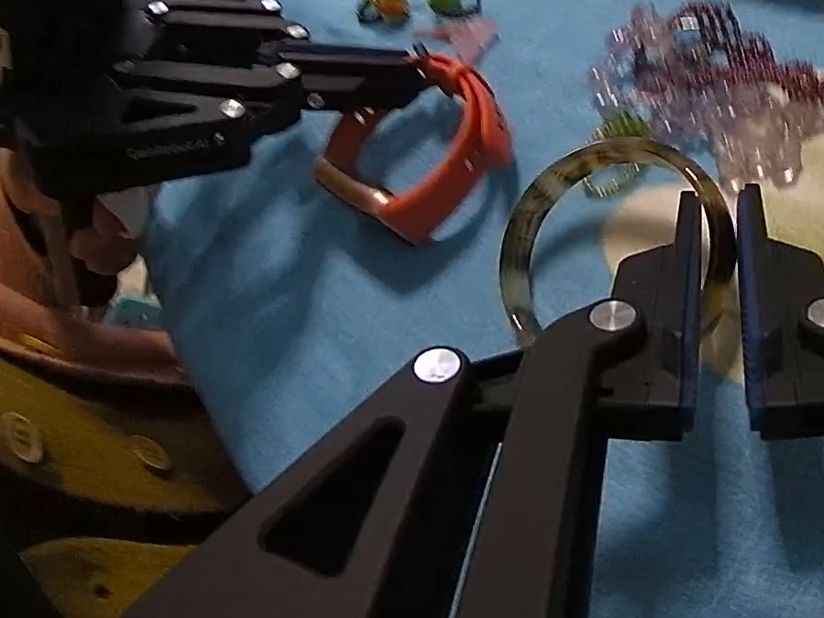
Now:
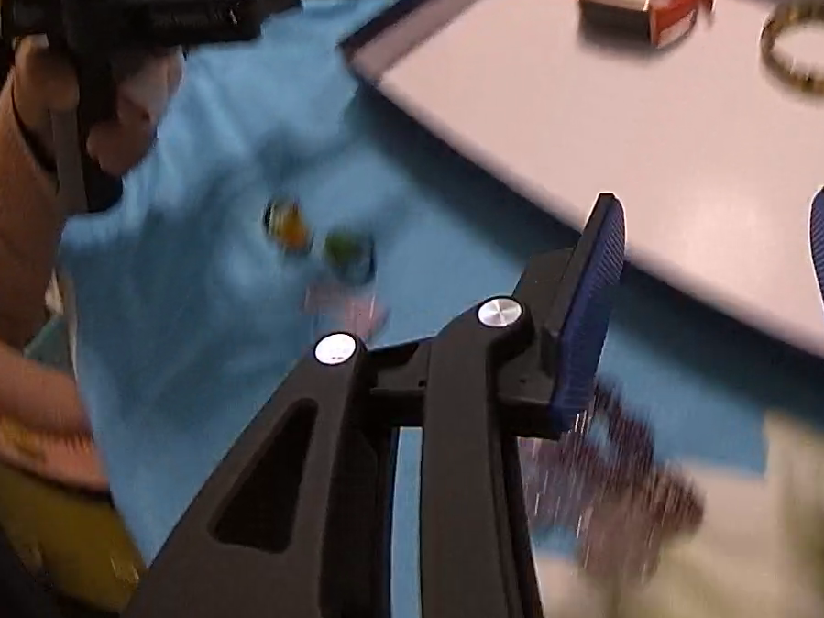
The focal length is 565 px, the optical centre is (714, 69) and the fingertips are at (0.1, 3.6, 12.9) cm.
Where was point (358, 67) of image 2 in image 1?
out of view
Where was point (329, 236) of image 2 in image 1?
out of view
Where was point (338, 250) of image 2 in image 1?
[440, 0]
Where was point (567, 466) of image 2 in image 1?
[697, 92]
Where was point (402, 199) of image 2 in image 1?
out of view
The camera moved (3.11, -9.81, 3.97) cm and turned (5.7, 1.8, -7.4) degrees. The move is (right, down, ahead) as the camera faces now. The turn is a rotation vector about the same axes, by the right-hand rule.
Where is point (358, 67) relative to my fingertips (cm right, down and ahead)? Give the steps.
In image 1: out of view, so can't triangulate
Depth: about 23.6 cm
Right of the camera: about -17.4 cm
Down from the camera: about -0.1 cm
Offset = (right, down, depth) - fingertips = (-17.4, -0.1, 23.6) - (0.1, 3.6, 12.9) = (-17.5, -3.7, 10.7) cm
If I closed now, would that point be between the fingertips? no
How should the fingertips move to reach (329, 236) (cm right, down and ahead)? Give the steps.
In image 1: out of view, so can't triangulate
Depth: about 18.6 cm
Right of the camera: about -15.9 cm
Down from the camera: about 6.9 cm
Offset = (right, down, depth) - fingertips = (-15.9, 6.9, 18.6) - (0.1, 3.6, 12.9) = (-16.0, 3.3, 5.7) cm
If I closed now, would that point be between the fingertips? no
